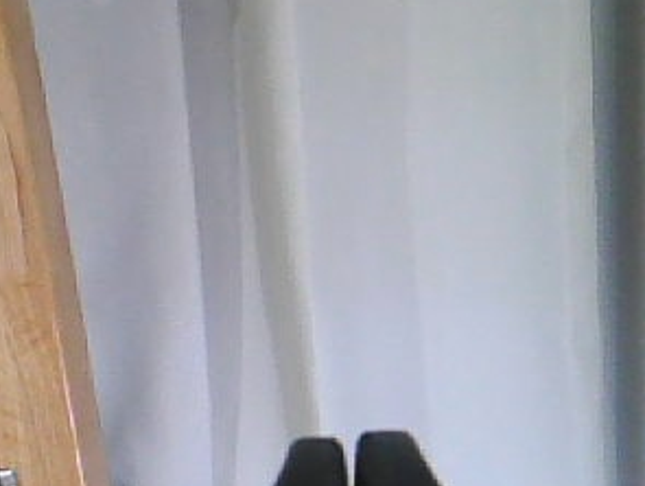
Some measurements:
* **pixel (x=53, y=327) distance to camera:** 728 mm
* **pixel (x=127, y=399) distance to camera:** 867 mm
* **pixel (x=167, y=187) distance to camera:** 838 mm
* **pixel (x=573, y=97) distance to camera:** 782 mm
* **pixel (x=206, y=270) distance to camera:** 852 mm
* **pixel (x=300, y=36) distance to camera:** 733 mm
